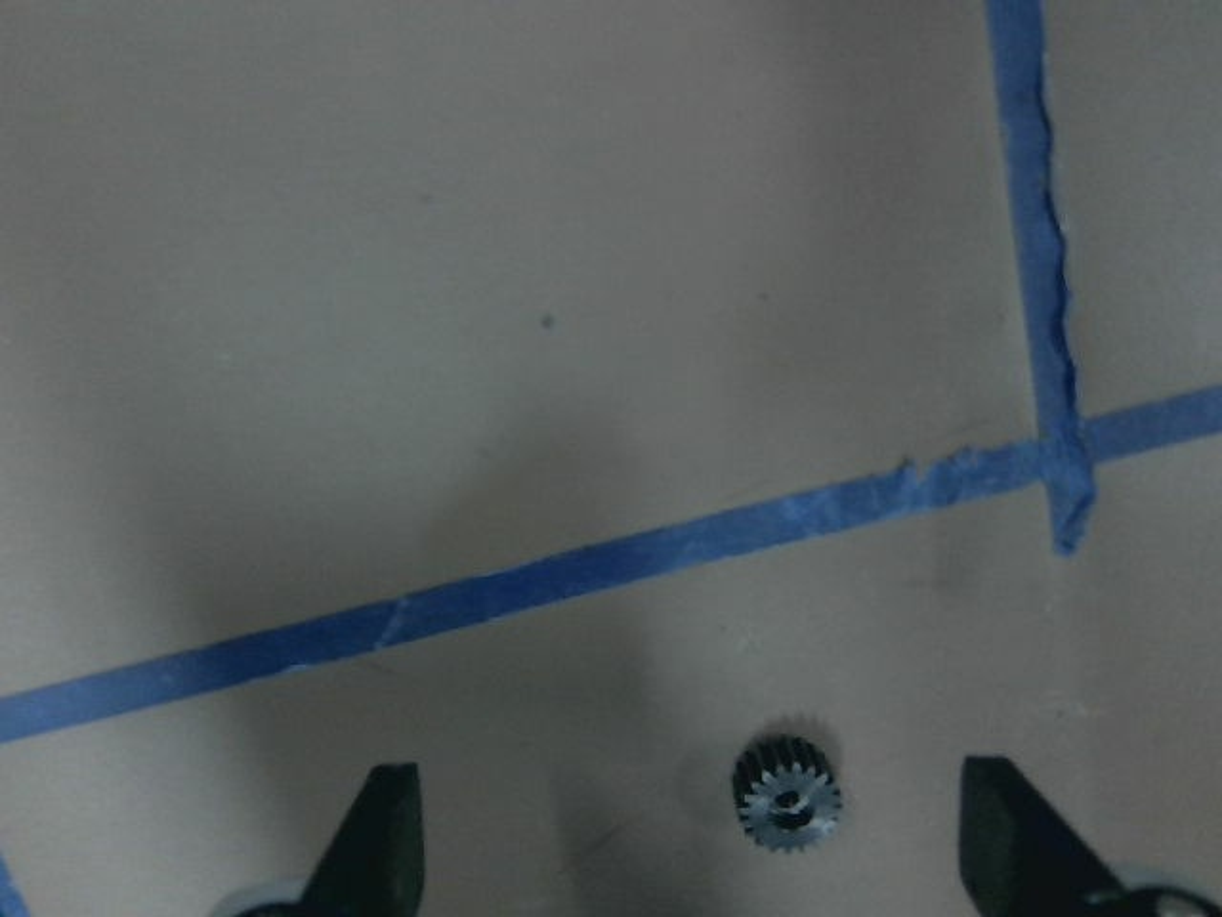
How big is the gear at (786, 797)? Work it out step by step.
Real size: about 2.3 cm
Edges: (765, 740), (805, 846)
Size in pixels = sqrt((805 - 765)^2 + (846 - 740)^2) = 113 px
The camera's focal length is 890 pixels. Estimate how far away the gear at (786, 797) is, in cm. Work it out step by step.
Distance from the camera = focal length * real size / size in pixels = 890 * 2.3 / 113 = 18.1 cm
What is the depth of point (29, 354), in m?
0.166
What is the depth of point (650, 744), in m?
0.191
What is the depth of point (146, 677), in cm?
18.3
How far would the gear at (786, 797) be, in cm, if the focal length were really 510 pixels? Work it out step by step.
Distance from the camera = focal length * real size / size in pixels = 510 * 2.3 / 113 = 10.4 cm
